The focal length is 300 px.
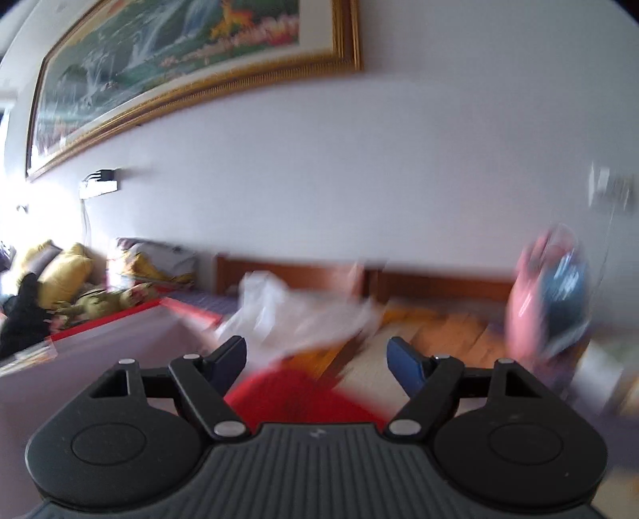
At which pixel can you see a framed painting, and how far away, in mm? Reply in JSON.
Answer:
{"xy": [192, 68], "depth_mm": 727}

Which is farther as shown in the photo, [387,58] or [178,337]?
[387,58]

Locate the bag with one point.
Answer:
(296, 395)

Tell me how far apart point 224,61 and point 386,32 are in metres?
0.47

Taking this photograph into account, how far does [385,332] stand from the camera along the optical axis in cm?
53.9

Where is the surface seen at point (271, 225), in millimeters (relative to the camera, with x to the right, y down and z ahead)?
(-120, -119, 772)

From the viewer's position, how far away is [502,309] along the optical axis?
611 millimetres

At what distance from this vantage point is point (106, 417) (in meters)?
0.06

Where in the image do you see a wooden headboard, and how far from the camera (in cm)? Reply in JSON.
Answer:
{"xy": [439, 284], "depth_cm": 64.3}

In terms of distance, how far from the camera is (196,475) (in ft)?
0.15

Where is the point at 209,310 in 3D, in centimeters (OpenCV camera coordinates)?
(-25.5, 9.2, 66.8)

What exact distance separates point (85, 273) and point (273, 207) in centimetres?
87.9

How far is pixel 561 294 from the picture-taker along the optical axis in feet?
1.25

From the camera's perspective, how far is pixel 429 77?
0.57 meters

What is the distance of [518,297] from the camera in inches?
15.18

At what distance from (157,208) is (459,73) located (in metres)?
0.98

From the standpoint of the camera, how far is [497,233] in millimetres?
608

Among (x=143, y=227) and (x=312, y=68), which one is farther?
(x=143, y=227)

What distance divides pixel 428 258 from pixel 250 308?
422mm

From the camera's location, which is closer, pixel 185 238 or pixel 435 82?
pixel 435 82
